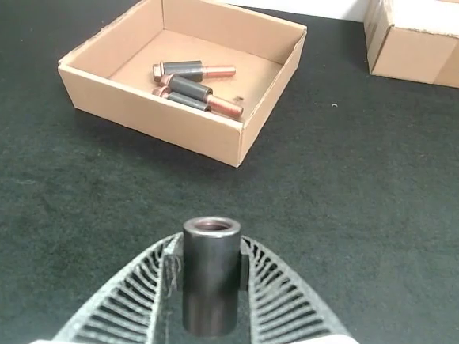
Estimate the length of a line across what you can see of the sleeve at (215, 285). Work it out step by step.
Physical span: about 4.0 cm
Edge pixels: (215, 217), (215, 336)
Span in pixels = 336 - 217 = 119 px
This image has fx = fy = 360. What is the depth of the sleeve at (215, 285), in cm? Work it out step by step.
Depth = focal length * physical span / span in pixels = 360 * 4.0 / 119 = 12.1 cm
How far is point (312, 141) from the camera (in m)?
0.303
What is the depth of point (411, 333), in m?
0.207
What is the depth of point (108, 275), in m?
0.217
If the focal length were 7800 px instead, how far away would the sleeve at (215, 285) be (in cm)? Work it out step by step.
Depth = focal length * physical span / span in pixels = 7800 * 4.0 / 119 = 262.2 cm
